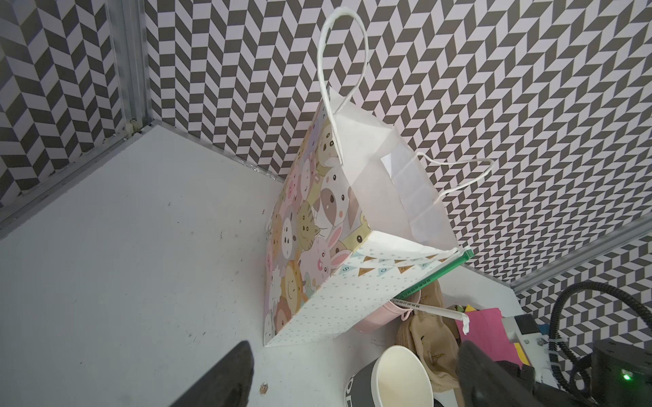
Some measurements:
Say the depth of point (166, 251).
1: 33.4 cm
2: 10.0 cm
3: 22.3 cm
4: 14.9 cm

1: 33.4 cm

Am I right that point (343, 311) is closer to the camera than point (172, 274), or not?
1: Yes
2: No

1: Yes

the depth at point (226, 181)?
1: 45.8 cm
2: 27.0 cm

1: 45.8 cm

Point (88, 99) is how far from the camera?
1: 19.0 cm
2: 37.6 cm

2: 37.6 cm

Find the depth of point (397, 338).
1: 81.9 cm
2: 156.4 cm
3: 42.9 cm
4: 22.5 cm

3: 42.9 cm

